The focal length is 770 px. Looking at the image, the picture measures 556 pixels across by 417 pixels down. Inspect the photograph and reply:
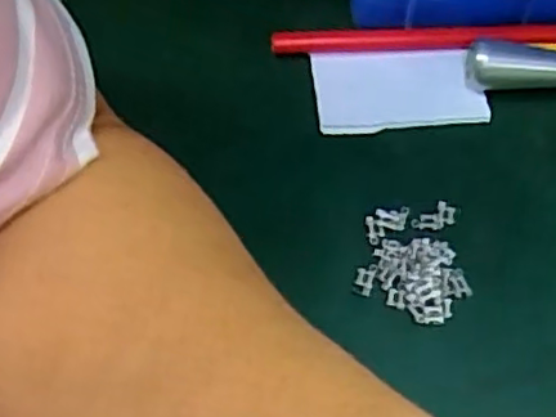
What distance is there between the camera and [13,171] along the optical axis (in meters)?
0.202

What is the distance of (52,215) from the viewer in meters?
0.210

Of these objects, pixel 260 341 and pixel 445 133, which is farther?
pixel 445 133

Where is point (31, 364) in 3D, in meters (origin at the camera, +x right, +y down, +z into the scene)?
(-0.060, 0.039, 0.199)

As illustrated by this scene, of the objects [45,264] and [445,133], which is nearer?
[45,264]

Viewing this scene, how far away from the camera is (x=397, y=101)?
0.336 m

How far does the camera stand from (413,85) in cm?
33.8

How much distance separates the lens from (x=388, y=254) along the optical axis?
11.90 inches

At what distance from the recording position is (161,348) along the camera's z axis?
179 millimetres

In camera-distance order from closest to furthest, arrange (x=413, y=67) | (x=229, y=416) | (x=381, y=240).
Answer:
1. (x=229, y=416)
2. (x=381, y=240)
3. (x=413, y=67)

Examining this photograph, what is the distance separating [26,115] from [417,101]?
0.595ft

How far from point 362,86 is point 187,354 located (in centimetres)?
19.8

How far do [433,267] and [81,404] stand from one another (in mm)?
155

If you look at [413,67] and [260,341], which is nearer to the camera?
[260,341]

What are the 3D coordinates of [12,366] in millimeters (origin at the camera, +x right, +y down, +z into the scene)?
(-66, 40, 203)

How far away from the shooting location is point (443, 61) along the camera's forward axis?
0.343m

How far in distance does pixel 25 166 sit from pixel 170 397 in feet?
0.236

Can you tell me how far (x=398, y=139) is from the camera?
33.6 cm

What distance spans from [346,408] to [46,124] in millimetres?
109

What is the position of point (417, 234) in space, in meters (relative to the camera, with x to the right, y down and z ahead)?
(0.057, 0.011, 0.305)

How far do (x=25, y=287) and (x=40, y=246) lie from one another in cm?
1.1

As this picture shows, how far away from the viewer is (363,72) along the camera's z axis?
1.141 feet

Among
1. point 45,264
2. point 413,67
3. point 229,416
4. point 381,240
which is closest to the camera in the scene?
point 229,416
